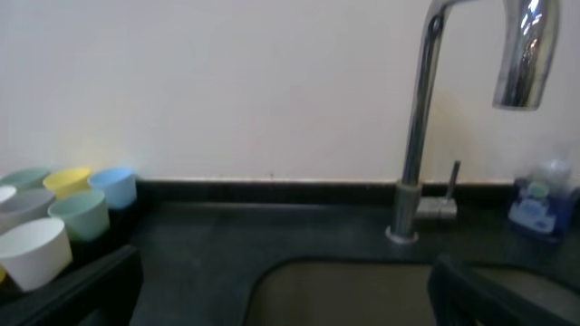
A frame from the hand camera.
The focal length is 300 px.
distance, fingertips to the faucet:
0.268 m
